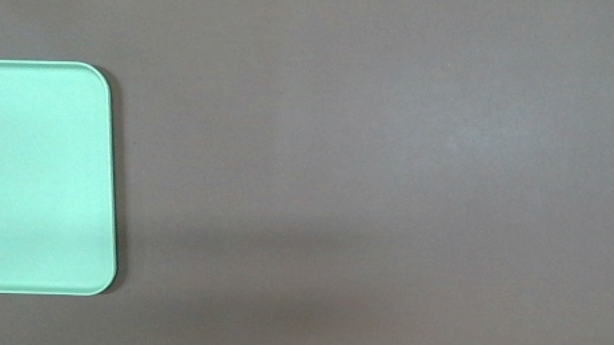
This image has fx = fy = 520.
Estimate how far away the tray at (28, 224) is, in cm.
60.1
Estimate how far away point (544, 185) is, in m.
0.588
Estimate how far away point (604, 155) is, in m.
0.582
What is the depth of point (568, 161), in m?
0.584
